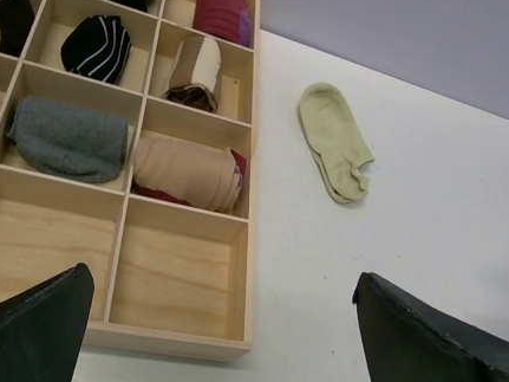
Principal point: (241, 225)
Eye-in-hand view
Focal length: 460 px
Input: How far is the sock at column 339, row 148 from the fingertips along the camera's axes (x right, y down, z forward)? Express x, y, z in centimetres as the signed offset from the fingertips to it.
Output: [12.2, -10.9, 40.0]
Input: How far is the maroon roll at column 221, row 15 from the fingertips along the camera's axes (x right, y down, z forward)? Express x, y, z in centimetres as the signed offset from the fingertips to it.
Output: [-1.7, -25.1, 36.3]
